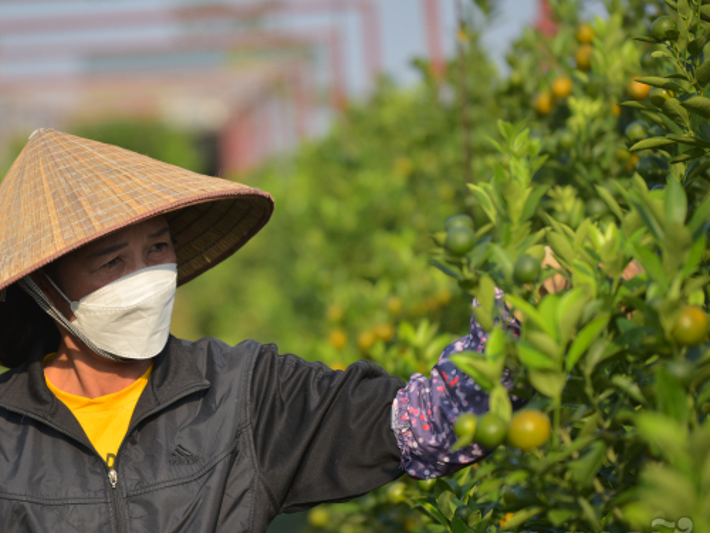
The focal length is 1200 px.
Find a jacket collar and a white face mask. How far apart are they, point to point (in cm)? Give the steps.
Jacket collar: at (151, 401), depth ≈ 123.5 cm
White face mask: at (121, 313), depth ≈ 126.5 cm
Gap in the image plane ≈ 9.7 cm
Depth gap = 126.5 - 123.5 = 3.0 cm
Straight-line distance = √(gap in the image plane² + depth gap²) = √(9.7² + 3.0²) = 10.2 cm
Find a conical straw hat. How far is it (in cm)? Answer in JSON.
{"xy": [81, 215], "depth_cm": 122.0}
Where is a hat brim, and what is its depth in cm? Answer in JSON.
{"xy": [189, 236], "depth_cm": 145.4}
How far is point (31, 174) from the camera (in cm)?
130.0
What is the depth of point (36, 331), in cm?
139.3
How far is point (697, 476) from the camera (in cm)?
80.7
